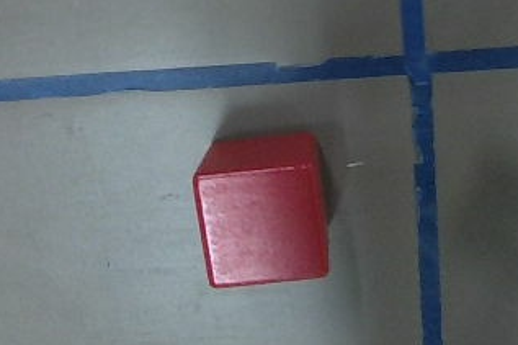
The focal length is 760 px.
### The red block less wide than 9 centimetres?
Yep.

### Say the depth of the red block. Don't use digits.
Twenty-six centimetres.

